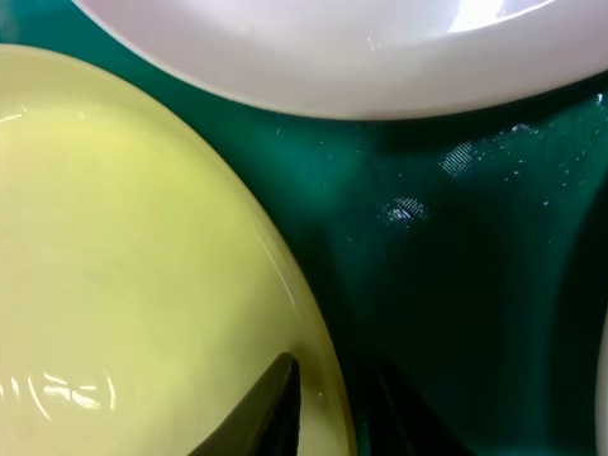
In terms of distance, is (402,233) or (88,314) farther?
(88,314)

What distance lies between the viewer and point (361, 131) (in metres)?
0.093

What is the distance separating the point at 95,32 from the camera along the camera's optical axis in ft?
0.379

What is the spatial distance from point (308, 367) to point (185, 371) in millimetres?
35

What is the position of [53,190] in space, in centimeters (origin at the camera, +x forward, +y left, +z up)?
(12.3, 7.2, 1.1)

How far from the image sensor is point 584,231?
0.079 m

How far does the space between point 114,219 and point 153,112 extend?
3.2 cm

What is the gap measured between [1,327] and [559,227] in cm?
15.9

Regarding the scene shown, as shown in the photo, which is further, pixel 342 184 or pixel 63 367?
pixel 63 367

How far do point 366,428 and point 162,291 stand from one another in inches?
2.47

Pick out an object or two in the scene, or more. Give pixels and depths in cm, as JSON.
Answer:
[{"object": "yellow-green plate", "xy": [96, 253], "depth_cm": 11.9}]

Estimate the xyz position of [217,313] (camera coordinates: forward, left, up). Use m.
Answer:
(0.106, 0.022, -0.022)

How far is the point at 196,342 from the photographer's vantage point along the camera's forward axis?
0.109 m

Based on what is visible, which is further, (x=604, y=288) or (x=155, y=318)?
(x=155, y=318)

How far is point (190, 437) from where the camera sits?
113 mm

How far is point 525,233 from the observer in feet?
0.271

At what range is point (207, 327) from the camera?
0.353ft

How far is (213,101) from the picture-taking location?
10.5cm
